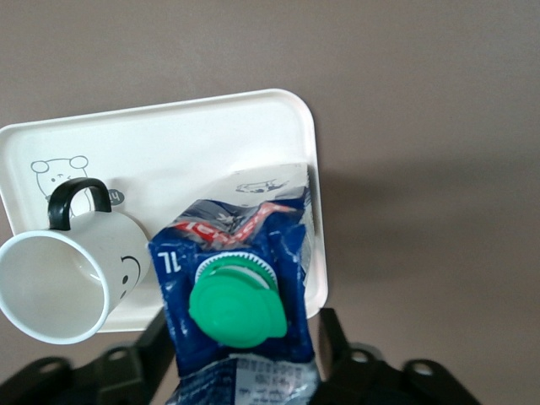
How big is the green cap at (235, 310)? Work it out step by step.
Actual size ≈ 3.5 cm
Endpoints: (222, 253), (245, 348)
Apparent size = √((245 − 222)² + (348 − 253)²) = 98 px
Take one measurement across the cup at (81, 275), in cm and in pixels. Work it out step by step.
Actual size ≈ 8.3 cm
Endpoints: (34, 230), (114, 307)
Apparent size = √((114 − 34)² + (307 − 230)²) = 111 px
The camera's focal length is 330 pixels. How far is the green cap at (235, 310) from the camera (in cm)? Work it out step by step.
Distance from the camera = focal length × actual size ÷ apparent size = 330 × 3.5 ÷ 98 = 11.8 cm
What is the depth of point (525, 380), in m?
0.33
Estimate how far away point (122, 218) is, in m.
0.31
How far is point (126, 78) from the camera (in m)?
0.29
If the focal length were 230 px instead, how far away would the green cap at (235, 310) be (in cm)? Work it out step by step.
Distance from the camera = focal length × actual size ÷ apparent size = 230 × 3.5 ÷ 98 = 8.2 cm
